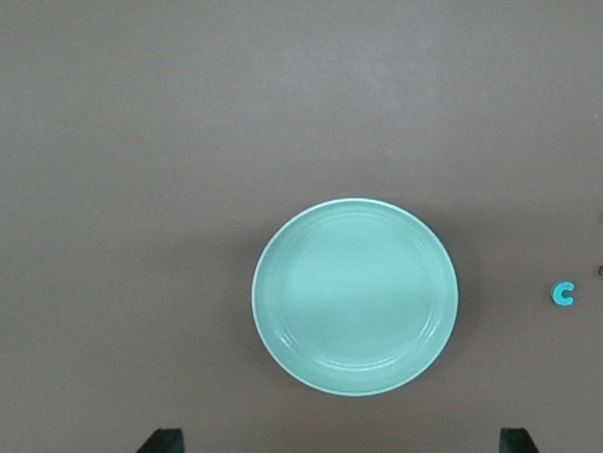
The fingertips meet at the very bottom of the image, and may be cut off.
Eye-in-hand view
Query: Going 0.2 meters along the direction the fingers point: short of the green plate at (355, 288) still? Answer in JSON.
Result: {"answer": true}
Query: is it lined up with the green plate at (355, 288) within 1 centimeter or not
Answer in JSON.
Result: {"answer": false}
